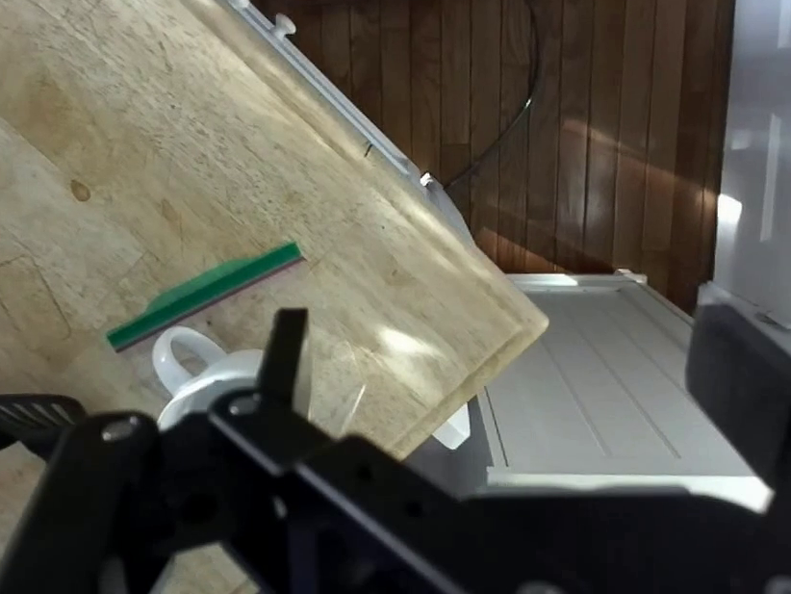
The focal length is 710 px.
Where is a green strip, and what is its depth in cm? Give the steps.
Position in the image: (239, 272)
Edge pixels: (107, 338), (295, 244)
Size in the image = √((295 − 107)² + (338 − 244)²) = 210 px
Actual size ≈ 16.6 cm
Depth = focal length × actual size / size in the image = 710 × 16.6 / 210 = 56.1 cm
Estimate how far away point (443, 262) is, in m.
0.518
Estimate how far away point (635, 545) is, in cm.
8.7
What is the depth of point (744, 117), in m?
1.307
